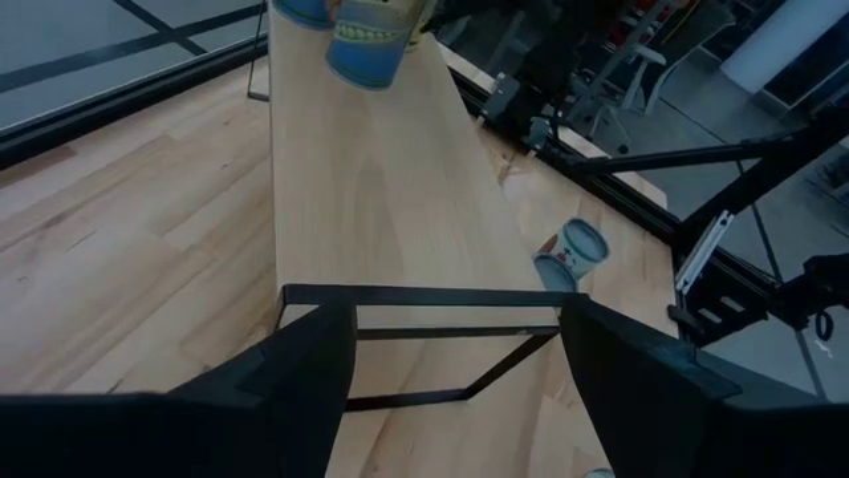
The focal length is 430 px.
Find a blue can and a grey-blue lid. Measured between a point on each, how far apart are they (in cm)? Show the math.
Blue can: pixel (376, 21), depth ≈ 35.2 cm
Grey-blue lid: pixel (559, 279), depth ≈ 49.8 cm
Difference in the image plane ≈ 29.7 cm
Depth difference = 49.8 − 35.2 = 14.6 cm
Distance = √(difference in the image plane² + depth difference²) = √(29.7² + 14.6²) = 33.1 cm
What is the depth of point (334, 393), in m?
0.087
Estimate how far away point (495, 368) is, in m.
0.371
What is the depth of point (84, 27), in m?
1.629
